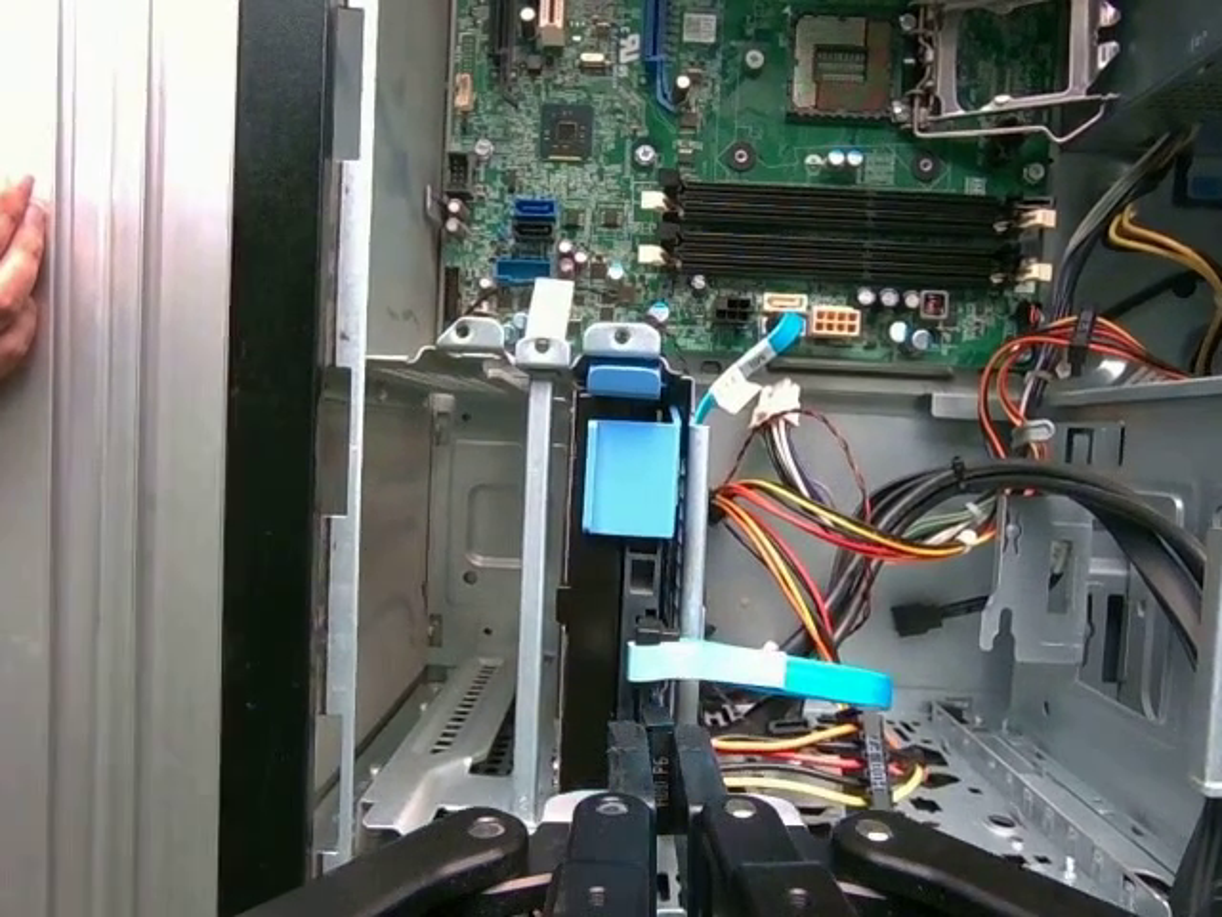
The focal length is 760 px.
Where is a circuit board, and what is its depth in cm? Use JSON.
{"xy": [579, 96], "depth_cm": 31.1}
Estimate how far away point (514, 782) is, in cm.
18.1
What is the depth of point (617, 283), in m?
0.311
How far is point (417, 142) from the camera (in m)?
0.279
